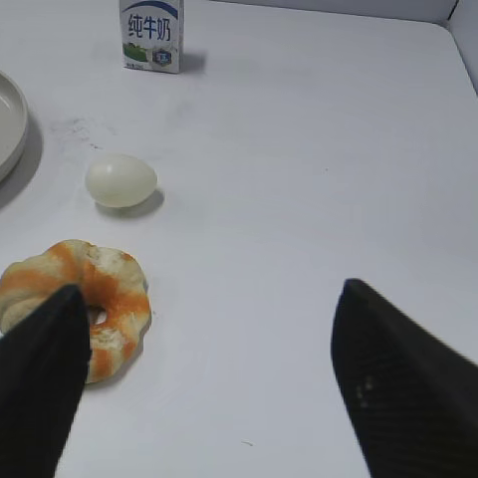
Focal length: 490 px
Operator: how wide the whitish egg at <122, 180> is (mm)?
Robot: Probably around 58 mm.
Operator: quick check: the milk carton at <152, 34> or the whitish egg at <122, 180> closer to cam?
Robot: The whitish egg is closer.
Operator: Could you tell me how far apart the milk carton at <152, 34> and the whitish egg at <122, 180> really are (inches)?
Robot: Close to 8.1 in.
